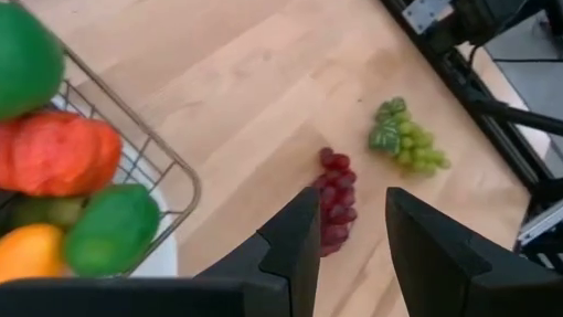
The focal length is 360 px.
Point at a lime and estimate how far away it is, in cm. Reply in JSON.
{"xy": [112, 229], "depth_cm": 21.3}
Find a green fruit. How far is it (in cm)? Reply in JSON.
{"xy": [2, 55], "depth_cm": 19.3}
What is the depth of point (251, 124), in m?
0.442
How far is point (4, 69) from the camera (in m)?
0.193
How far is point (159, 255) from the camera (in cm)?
34.9
